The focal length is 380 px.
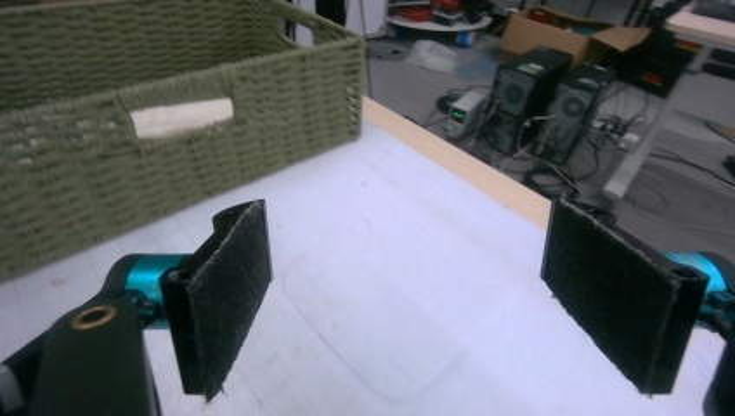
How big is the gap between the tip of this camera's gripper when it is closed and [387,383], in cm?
17.2

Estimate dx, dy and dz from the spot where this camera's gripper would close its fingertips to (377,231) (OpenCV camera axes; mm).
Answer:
(0, 16, 236)

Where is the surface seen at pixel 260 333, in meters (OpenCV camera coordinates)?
(-0.075, 0.089, 0.266)

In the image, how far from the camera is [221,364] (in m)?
0.07

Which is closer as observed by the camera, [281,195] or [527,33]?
[281,195]

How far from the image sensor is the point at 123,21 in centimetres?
45.2

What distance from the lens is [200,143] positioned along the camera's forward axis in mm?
331

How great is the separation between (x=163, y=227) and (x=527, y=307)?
12.48 inches

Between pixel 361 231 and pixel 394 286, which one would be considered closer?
pixel 394 286

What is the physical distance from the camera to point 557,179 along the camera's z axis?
1.54 m

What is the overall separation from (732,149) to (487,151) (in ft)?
4.07

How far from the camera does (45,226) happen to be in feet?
0.92

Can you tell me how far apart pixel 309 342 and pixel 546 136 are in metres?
1.57

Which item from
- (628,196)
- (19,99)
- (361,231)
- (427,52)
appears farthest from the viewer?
(427,52)

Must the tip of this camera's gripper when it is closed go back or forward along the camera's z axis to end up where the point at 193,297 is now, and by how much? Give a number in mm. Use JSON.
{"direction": "back", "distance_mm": 47}

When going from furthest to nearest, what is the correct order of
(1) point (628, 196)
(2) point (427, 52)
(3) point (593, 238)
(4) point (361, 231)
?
1. (2) point (427, 52)
2. (1) point (628, 196)
3. (4) point (361, 231)
4. (3) point (593, 238)

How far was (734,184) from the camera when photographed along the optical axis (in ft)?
5.23

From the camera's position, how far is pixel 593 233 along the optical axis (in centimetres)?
8.0

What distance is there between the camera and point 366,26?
92.19 inches

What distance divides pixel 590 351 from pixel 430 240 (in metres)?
0.15

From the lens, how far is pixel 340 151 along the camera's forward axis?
0.44m

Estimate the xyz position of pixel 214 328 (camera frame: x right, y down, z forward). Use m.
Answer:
(-0.029, 0.023, 0.072)

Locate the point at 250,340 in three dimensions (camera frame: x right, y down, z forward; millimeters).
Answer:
(-81, 93, 262)

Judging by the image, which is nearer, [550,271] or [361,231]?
[550,271]

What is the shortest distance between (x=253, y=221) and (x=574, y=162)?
6.020ft

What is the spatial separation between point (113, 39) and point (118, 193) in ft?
0.87

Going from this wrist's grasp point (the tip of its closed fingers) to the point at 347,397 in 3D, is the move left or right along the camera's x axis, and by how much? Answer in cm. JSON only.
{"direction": "left", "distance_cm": 2.1}
